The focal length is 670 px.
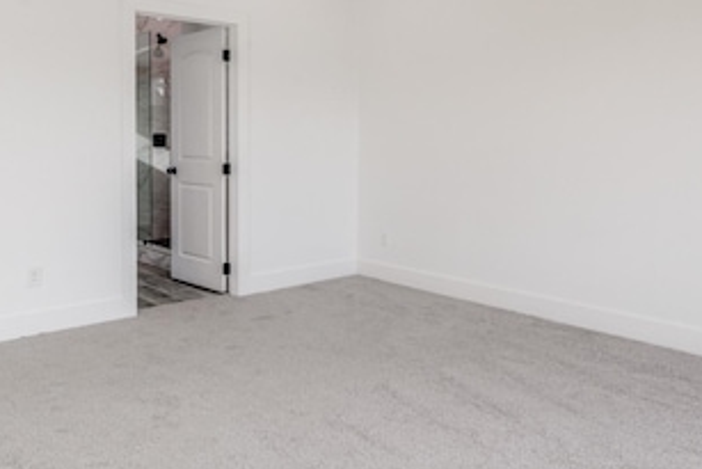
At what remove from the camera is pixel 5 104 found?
3.90 meters

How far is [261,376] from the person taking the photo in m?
3.51

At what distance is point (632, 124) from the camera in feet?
12.9

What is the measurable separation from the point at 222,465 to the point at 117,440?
1.64 feet

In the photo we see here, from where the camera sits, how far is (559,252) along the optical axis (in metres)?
4.39

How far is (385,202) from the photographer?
18.3ft

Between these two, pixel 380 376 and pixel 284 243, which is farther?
pixel 284 243

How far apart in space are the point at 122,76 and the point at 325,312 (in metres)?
2.07

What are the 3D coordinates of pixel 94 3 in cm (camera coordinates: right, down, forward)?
(-163, -148, 415)

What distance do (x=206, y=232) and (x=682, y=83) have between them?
354 centimetres

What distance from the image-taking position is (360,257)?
587cm

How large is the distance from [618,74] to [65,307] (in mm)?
3702

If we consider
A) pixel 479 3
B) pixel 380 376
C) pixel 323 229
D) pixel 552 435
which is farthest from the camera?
pixel 323 229

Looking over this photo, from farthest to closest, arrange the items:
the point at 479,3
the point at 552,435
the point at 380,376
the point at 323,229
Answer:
the point at 323,229 → the point at 479,3 → the point at 380,376 → the point at 552,435

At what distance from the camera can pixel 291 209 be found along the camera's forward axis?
5.40m

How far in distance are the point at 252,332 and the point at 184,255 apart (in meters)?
1.70

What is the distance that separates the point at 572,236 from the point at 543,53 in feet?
3.98

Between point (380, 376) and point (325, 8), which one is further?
point (325, 8)

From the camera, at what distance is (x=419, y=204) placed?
529 centimetres

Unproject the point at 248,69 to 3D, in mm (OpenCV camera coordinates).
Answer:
(-779, -1259, 4990)

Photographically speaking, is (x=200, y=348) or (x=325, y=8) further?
(x=325, y=8)

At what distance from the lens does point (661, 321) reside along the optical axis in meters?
3.92

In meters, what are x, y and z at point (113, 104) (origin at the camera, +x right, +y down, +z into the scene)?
(-1.54, -0.86, 4.32)
